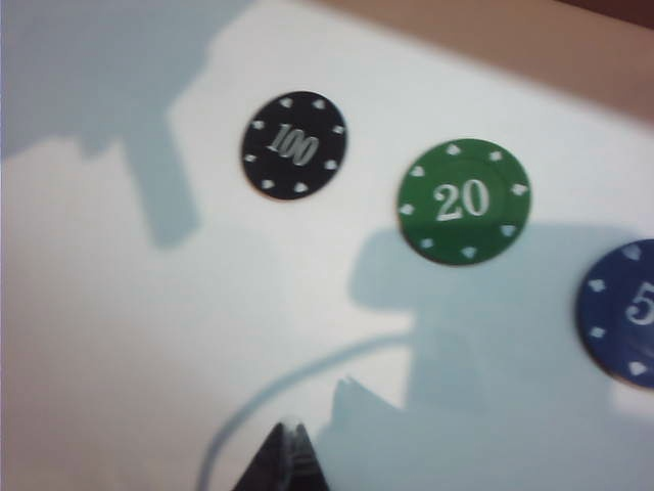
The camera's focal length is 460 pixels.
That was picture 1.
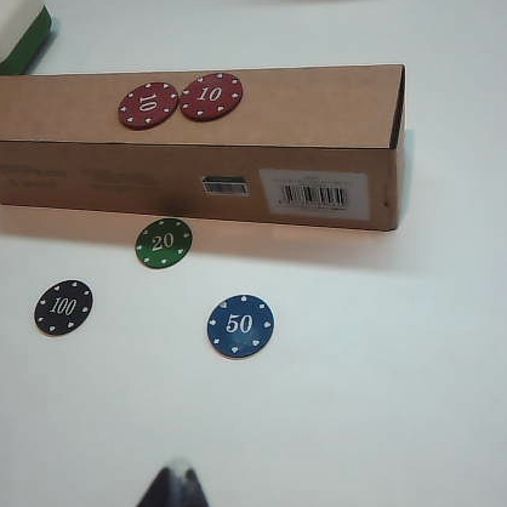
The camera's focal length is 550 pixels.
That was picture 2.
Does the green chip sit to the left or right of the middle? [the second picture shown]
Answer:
left
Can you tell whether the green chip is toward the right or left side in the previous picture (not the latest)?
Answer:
right
